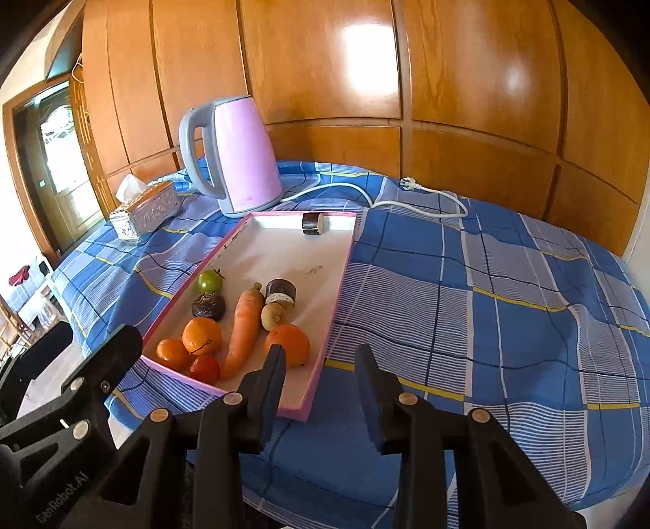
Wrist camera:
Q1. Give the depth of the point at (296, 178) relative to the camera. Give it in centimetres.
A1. about 57.9 centimetres

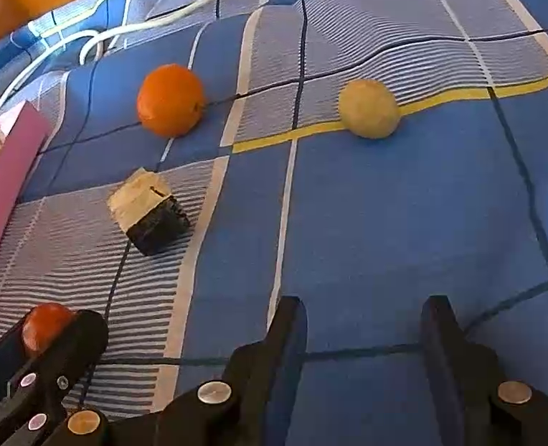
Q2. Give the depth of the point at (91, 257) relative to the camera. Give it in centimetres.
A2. about 20.1 centimetres

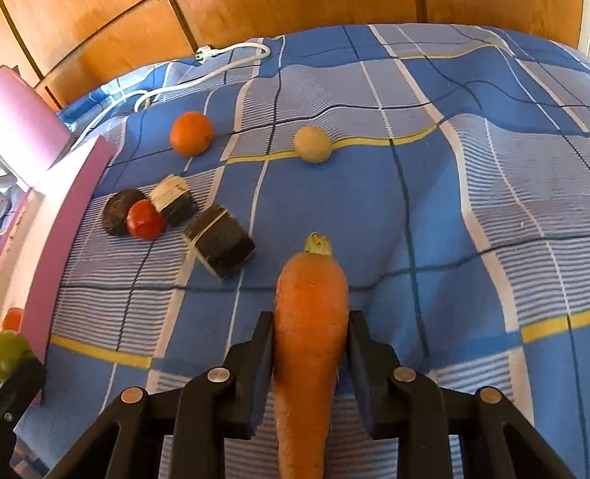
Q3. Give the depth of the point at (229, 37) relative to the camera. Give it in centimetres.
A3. about 39.3 centimetres

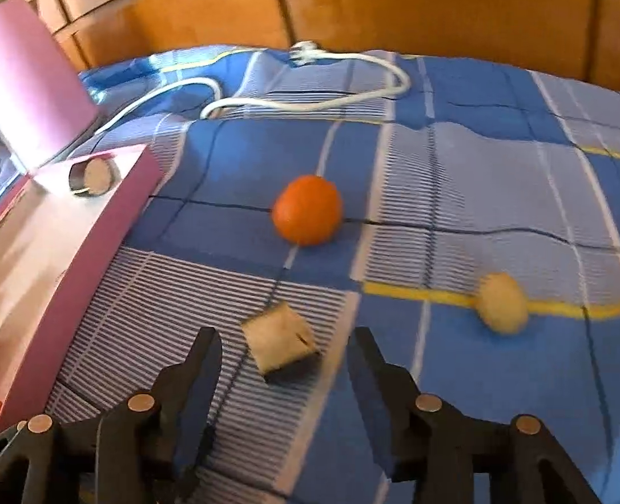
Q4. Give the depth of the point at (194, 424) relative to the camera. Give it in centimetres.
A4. about 7.9 centimetres

